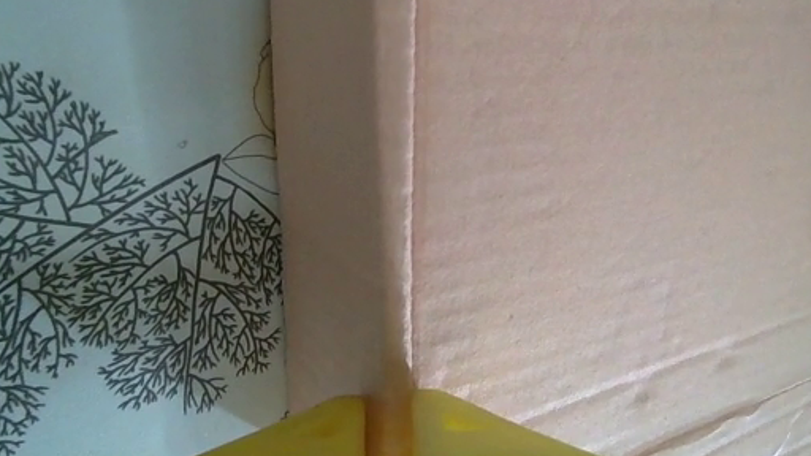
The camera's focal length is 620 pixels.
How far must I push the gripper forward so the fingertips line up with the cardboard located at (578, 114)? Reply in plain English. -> In the pointing direction, the distance still to close between the jaws and the cardboard located at (578, 114) is 3.0cm.
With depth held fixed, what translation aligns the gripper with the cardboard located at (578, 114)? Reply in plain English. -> Relative to where the gripper currently aims, the cardboard located at (578, 114) lies 3.2cm right and 3.9cm up.
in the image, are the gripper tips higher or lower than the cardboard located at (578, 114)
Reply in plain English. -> The gripper tips are lower in the image.
